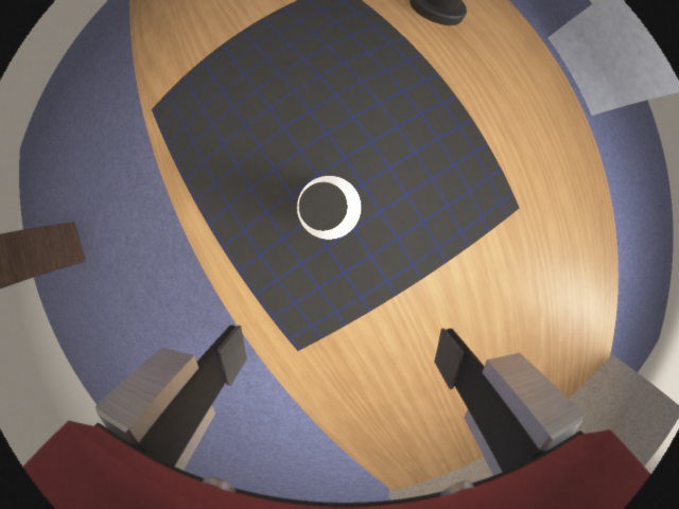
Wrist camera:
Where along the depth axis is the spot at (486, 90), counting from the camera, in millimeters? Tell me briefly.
The range from the camera to the spot at (486, 90) is 230 mm.
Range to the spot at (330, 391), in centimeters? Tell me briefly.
The range from the camera to the spot at (330, 391) is 32.0 cm.
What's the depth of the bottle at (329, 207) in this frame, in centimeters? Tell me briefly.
Seen from the camera, the bottle at (329, 207) lies at a depth of 14.1 cm.
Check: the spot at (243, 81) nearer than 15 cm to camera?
no
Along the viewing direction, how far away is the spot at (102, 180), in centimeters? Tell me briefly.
The spot at (102, 180) appears at a camera distance of 106.9 cm.
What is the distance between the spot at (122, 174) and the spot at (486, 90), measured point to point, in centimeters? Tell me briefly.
The distance from the spot at (122, 174) to the spot at (486, 90) is 188.8 cm.
